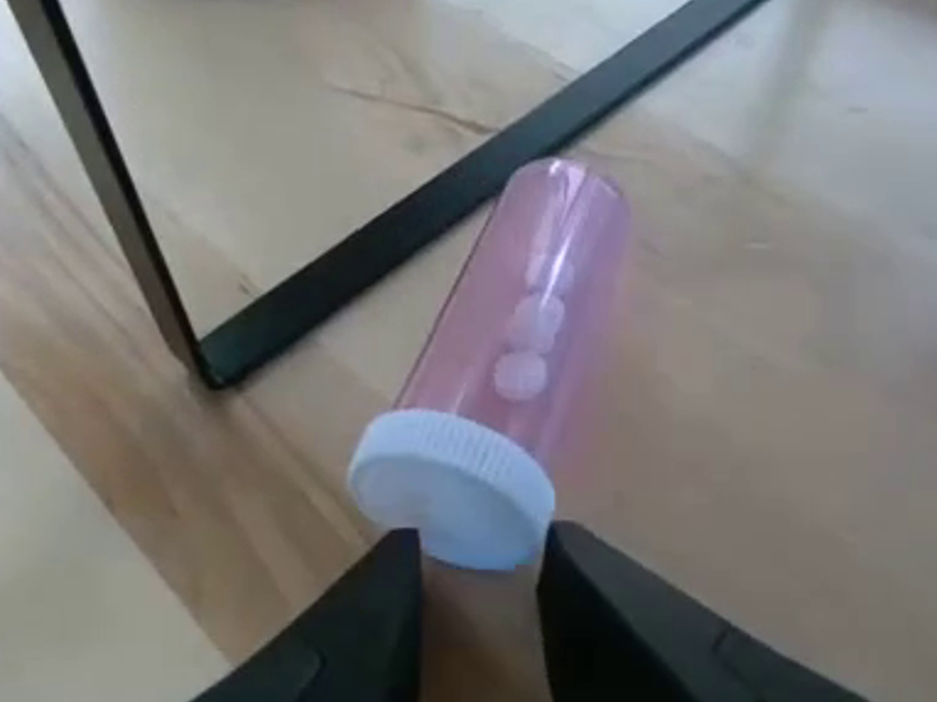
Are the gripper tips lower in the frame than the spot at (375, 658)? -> No.
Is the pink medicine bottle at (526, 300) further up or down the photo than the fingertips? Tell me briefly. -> The pink medicine bottle at (526, 300) is further up in the photo.
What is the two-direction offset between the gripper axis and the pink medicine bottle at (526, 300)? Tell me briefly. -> Shift 0.6 cm to the right and 3.3 cm up.
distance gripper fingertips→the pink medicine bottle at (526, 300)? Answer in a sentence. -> The distance from the fingertips to the pink medicine bottle at (526, 300) is 3.6 cm.
